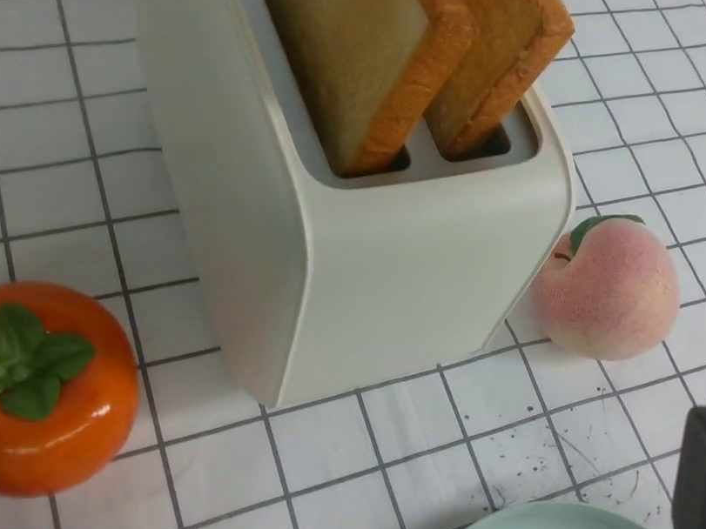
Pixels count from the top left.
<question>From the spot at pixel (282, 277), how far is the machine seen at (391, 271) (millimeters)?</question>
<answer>around 40 mm</answer>
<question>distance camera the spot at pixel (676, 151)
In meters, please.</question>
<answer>around 0.552 m</answer>
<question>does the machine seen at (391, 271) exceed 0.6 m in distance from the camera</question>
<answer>nope</answer>
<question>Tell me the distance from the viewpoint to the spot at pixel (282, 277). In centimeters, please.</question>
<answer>around 28.6 cm</answer>
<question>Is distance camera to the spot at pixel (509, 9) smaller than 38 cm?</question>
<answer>yep</answer>
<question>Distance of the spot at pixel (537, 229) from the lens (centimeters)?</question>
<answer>around 29.9 cm</answer>
